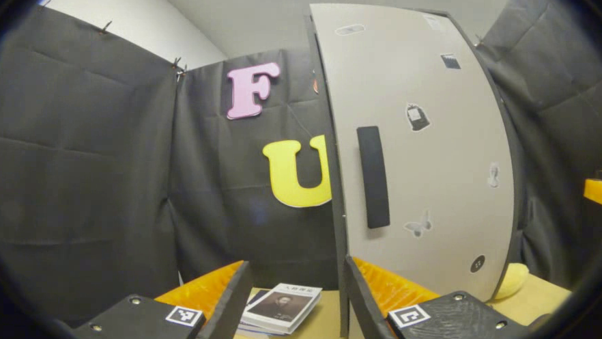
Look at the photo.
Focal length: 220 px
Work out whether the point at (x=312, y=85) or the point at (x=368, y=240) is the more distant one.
The more distant is the point at (x=312, y=85).

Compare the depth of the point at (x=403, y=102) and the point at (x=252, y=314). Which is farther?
Probably the point at (x=252, y=314).

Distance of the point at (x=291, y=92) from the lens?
Close to 100.7 centimeters.

